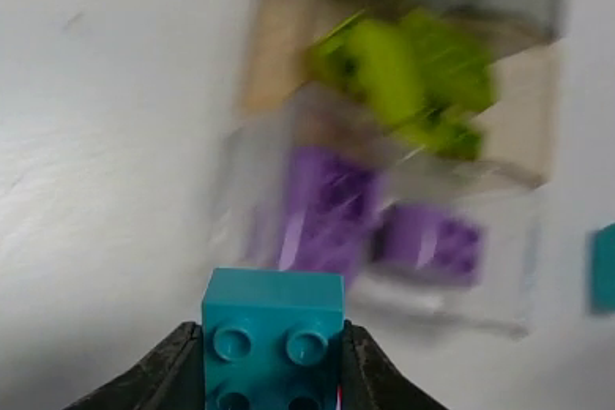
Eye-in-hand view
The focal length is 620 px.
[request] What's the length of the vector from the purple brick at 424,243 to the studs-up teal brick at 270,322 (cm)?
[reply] 19.3 cm
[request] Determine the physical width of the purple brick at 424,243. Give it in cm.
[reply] 3.7 cm
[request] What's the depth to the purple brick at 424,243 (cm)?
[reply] 31.5 cm
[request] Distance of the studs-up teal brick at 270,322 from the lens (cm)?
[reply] 13.8 cm
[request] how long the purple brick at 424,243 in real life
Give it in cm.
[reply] 5.8 cm
